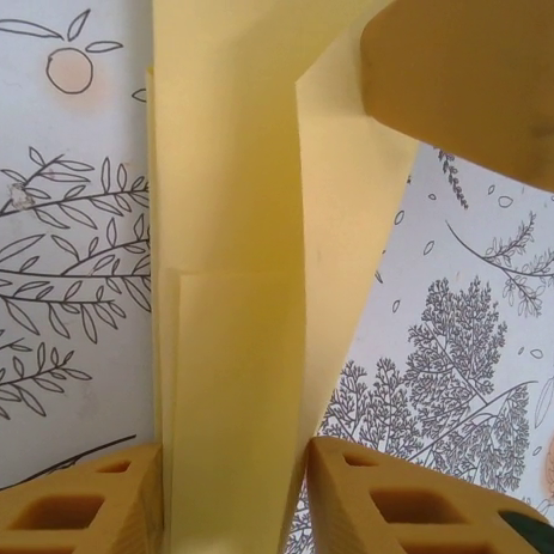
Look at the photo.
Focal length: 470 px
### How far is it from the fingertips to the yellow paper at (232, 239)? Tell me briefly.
Distance from the claw tips to the yellow paper at (232, 239) is estimated at 0.044 metres.

